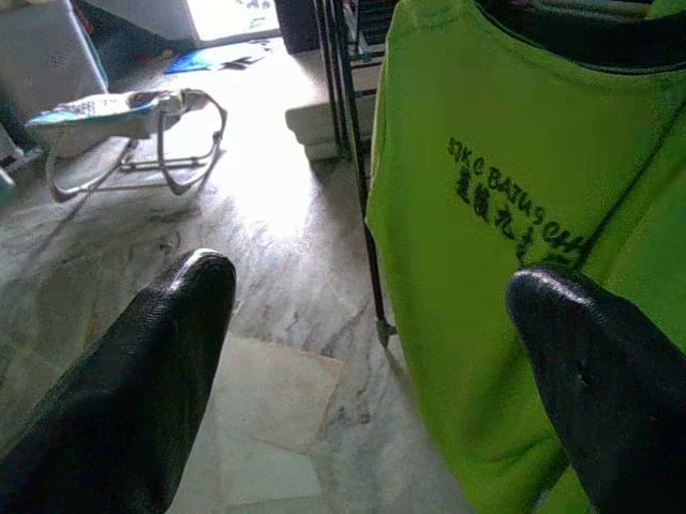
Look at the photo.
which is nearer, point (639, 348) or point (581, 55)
point (639, 348)
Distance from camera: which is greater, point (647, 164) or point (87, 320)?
point (87, 320)
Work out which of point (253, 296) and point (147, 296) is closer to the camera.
point (147, 296)
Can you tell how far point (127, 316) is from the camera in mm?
about 71 mm
